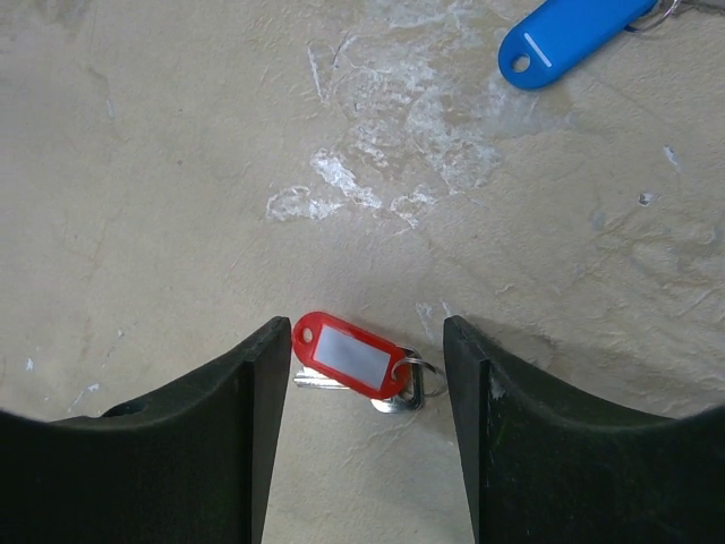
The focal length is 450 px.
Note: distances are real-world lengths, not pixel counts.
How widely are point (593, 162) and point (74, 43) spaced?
249 millimetres

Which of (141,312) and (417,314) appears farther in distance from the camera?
(141,312)

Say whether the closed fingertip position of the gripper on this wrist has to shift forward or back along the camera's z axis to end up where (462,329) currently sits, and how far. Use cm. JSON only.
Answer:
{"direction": "back", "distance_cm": 2.1}

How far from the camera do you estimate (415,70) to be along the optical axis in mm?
154

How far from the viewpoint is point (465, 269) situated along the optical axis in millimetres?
151

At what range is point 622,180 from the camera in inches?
5.15

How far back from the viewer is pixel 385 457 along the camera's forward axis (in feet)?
0.543

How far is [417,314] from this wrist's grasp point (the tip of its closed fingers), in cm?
2.0

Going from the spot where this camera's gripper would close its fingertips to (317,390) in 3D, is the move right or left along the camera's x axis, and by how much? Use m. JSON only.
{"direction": "left", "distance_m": 0.020}

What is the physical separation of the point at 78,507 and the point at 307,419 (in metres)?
0.135

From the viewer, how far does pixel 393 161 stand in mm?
159

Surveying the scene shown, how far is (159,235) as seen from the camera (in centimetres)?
20.5

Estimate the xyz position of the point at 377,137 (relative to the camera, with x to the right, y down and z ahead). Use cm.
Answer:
(0.3, -5.1, 16.1)

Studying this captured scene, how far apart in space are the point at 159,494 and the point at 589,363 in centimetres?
12.3

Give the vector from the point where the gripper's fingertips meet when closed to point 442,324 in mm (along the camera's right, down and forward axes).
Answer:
(26, 0, 5)

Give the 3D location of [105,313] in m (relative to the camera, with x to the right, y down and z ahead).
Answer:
(-0.133, 0.018, 0.222)

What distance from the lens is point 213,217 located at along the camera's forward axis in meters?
0.192

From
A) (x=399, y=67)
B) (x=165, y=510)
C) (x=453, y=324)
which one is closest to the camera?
(x=165, y=510)

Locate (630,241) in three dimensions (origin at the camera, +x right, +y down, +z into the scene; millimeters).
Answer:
(77, -11, 131)

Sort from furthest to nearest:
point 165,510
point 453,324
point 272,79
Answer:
point 272,79 > point 453,324 > point 165,510

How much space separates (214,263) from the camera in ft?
0.634

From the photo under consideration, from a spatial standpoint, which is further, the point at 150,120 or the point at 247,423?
the point at 150,120

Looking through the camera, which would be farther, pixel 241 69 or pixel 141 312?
pixel 141 312

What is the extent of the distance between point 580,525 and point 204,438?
5.8cm

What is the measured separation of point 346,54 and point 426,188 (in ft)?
0.196

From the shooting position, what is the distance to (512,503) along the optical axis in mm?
79

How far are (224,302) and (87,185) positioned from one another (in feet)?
0.340
